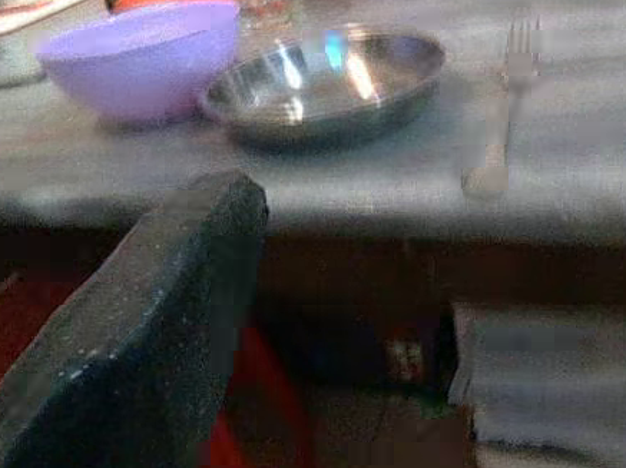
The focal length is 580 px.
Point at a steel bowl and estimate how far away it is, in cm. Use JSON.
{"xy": [320, 85], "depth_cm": 40.0}
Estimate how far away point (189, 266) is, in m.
0.068
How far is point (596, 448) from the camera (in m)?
0.653
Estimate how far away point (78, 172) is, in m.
0.352
